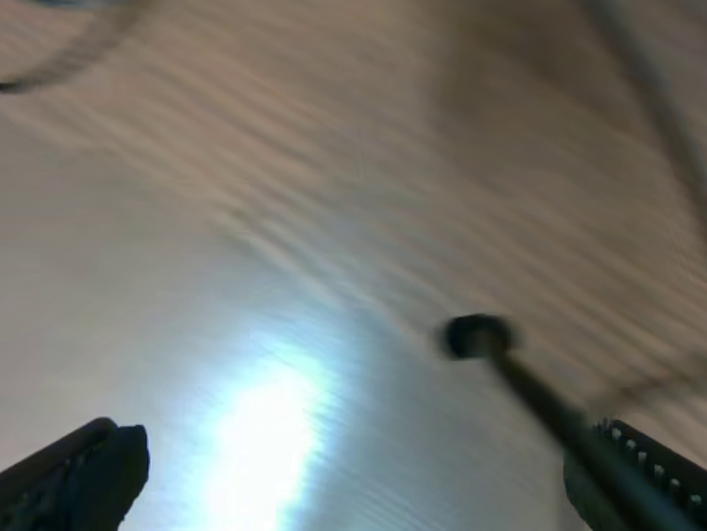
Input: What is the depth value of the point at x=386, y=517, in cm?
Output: 27.7 centimeters
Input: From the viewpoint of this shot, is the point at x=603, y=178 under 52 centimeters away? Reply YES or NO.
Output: YES
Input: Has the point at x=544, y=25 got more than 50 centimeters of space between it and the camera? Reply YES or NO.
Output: NO
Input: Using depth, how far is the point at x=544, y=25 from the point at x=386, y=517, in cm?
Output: 25.4 centimeters
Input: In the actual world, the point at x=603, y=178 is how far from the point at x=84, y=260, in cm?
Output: 26.3 centimeters
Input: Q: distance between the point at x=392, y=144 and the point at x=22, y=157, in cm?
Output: 19.4 centimeters
